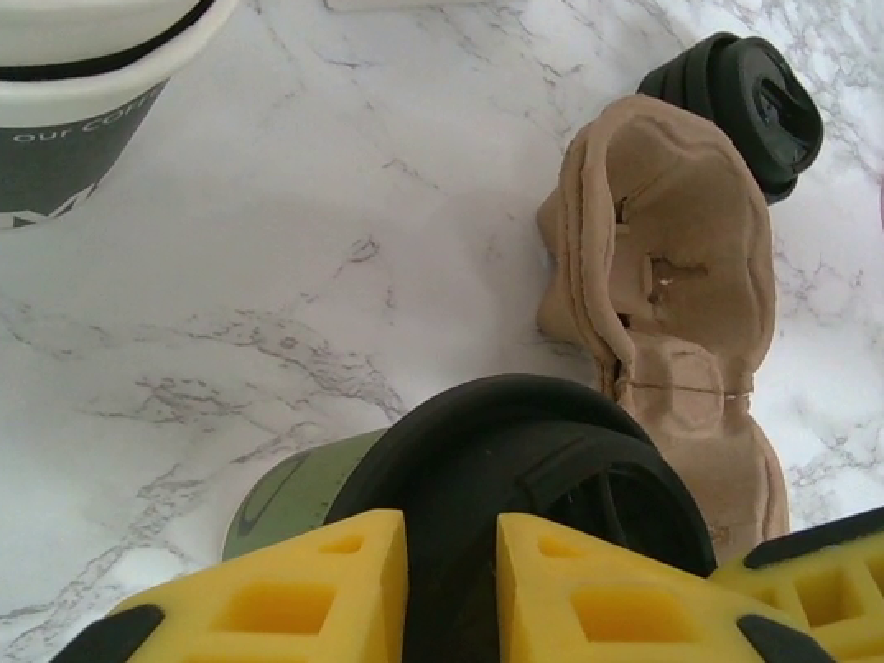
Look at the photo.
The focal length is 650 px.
Given the gripper's current pointing direction, how far ahead of the fingertips is the brown cardboard carrier near (672, 282)? Measure in millimetres. Reply in plain English.
195 mm from the fingertips.
What do the fingertips have to move, sideways, up/down and forward/back, to reach the black lid near (532, 446)? Measure in millimetres. Reply in plain English.
Move 13 mm right, 4 mm up and 18 mm forward.
L/R offset to the brown cardboard carrier near (672, 282) from the tips? Measure in millimetres. Reply in plain English.
Roughly 95 mm right.
